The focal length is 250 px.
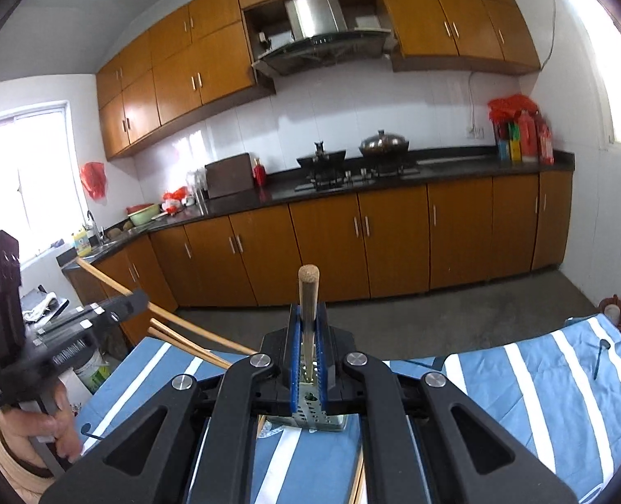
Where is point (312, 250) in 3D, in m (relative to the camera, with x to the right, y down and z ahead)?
(0.011, -0.008, 1.446)

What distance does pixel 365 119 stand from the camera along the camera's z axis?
1572 mm

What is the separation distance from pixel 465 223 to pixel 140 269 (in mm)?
2114

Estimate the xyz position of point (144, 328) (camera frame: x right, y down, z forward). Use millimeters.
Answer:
(-1186, 556, 1478)

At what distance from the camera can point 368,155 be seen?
4.612ft

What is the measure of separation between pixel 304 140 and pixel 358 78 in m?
0.614

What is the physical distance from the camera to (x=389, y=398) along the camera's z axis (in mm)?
60

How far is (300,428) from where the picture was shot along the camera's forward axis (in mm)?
320

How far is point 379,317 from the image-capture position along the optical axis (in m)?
1.410

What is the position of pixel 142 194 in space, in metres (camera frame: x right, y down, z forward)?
(-1.724, -0.579, 2.140)

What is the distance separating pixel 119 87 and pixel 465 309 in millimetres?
3065

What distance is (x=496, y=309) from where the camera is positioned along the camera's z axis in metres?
1.156

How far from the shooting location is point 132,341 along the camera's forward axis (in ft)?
4.393

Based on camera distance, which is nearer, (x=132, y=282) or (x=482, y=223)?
(x=482, y=223)

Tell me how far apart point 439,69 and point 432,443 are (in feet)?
6.678

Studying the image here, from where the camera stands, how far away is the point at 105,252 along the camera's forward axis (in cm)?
124.7

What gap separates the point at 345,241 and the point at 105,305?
1.301m

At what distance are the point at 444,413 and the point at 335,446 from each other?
327 millimetres

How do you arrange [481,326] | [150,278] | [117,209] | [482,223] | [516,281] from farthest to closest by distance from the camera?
[117,209] > [150,278] > [516,281] > [482,223] > [481,326]

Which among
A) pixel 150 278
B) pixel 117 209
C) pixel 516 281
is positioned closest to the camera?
pixel 516 281

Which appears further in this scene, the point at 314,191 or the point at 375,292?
the point at 375,292

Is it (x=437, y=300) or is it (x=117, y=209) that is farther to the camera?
(x=117, y=209)

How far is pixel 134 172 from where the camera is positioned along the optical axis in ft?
6.650
